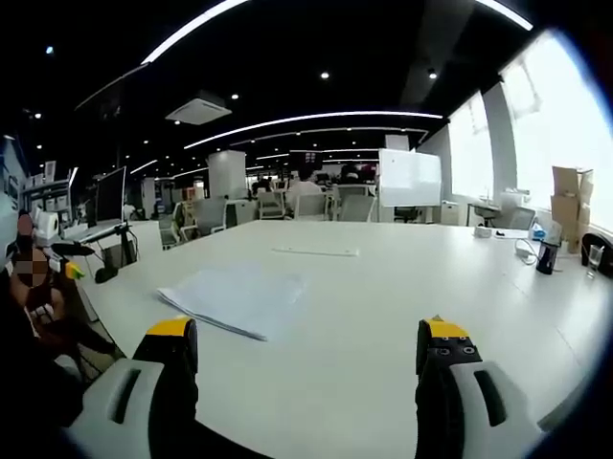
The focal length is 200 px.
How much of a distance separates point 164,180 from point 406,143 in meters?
7.044

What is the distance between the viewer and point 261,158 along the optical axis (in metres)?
5.344

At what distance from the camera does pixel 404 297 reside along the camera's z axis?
35.7cm

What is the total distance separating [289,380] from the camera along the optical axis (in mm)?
193

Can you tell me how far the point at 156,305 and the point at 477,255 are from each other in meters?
0.935

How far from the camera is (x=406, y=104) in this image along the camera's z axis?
10.621ft

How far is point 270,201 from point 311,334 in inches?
145.65

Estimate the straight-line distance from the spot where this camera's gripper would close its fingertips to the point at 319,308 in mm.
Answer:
237

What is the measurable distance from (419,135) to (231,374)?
6.693 metres

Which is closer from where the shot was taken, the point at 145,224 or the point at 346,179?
the point at 145,224

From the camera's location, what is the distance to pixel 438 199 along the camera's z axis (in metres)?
2.033

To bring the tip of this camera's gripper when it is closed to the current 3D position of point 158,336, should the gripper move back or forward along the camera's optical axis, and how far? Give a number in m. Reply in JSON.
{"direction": "back", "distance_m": 0.050}

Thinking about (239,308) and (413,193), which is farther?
(413,193)

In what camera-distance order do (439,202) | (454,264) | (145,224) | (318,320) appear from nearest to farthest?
(318,320)
(454,264)
(145,224)
(439,202)

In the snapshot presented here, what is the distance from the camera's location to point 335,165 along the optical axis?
513.7 cm

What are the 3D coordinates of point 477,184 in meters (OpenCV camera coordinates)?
(2.920, -0.831, 2.457)

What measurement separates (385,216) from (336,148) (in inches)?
125.03

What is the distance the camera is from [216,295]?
388 millimetres

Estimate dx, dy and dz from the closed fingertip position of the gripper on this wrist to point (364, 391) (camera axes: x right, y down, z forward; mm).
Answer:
(54, 125, 40)

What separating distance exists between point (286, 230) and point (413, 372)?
870 millimetres

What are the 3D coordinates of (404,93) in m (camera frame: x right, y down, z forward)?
(1.824, -2.607, 2.768)

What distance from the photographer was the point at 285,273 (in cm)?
50.9

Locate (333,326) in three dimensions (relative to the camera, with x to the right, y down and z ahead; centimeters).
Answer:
(4.3, 15.1, 29.6)

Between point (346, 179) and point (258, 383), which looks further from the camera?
point (346, 179)

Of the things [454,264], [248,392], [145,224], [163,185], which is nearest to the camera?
[248,392]

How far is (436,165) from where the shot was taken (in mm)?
1935

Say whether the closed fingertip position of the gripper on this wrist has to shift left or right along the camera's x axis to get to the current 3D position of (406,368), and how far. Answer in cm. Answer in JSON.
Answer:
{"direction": "right", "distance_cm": 11.5}
